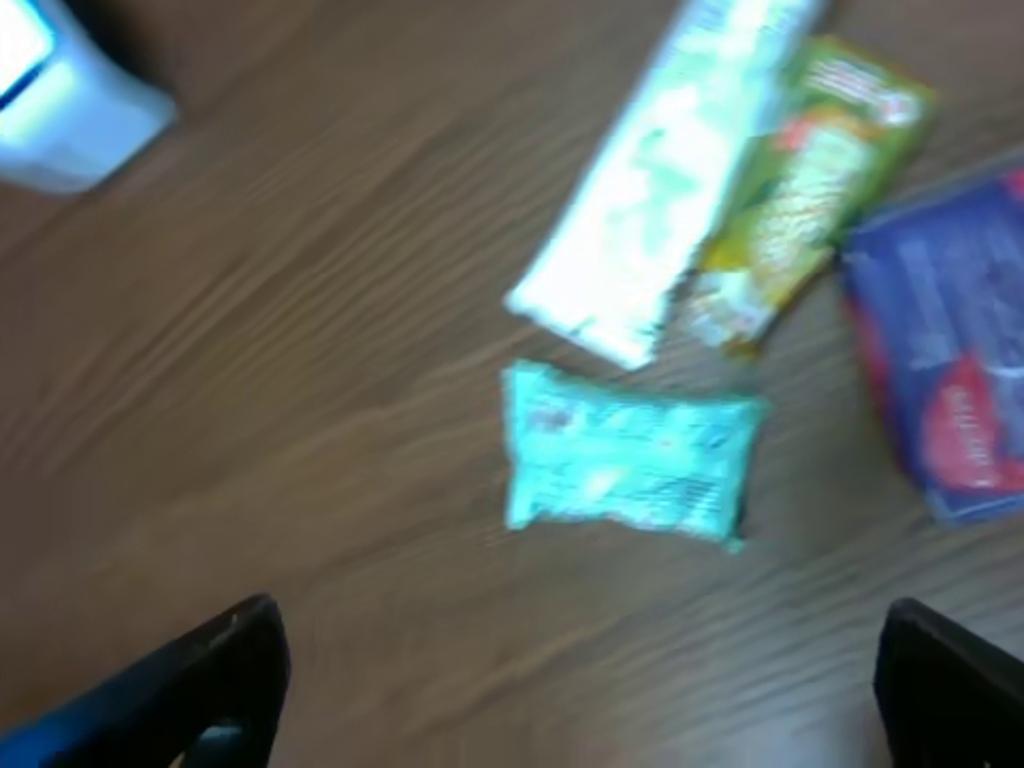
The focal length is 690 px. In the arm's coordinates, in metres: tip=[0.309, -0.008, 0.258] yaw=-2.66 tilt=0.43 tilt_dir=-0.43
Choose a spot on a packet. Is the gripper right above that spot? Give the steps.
Packet: pixel (630, 457)
Where the gripper would land: (720, 406)
Offset right in the picture ≈ -0.042 m
Offset up in the picture ≈ -0.027 m
Picture right, in the arm's axes = (cos(yaw), sin(yaw)) = (cos(-2.66), sin(-2.66)) = (-0.886, -0.463)
Picture up, in the arm's axes = (-sin(yaw), cos(yaw)) = (0.463, -0.886)
Move = offset right · picture right + offset up · picture up = -0.042 · (-0.886, -0.463) + (-0.027) · (0.463, -0.886) = (0.025, 0.043) m
New position = tip + move = (0.309, -0.008) + (0.025, 0.043) = (0.334, 0.035) m
Distance to move = √(0.025² + 0.043²) = 0.050 m
Lined up (within 0.02 m)? 0.050 ≥ 0.02, so no
